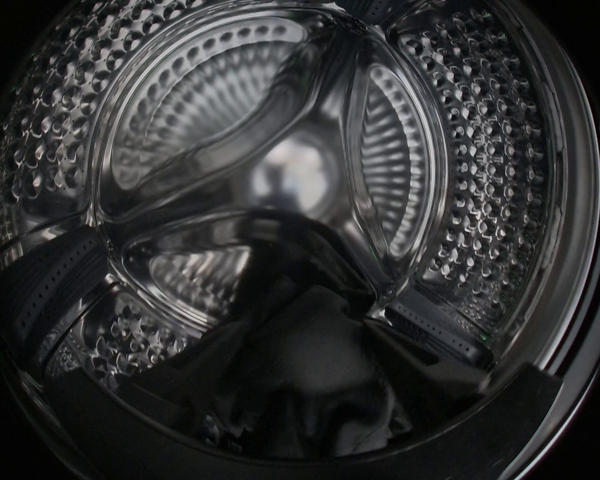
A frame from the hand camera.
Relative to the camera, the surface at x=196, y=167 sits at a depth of 0.13 meters.
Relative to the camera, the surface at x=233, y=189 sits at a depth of 0.14 meters.
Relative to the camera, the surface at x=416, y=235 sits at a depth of 0.24 meters.
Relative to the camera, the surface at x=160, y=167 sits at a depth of 0.12 meters.
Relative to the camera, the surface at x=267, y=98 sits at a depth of 0.12 meters.
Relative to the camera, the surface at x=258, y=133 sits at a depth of 0.12 meters.
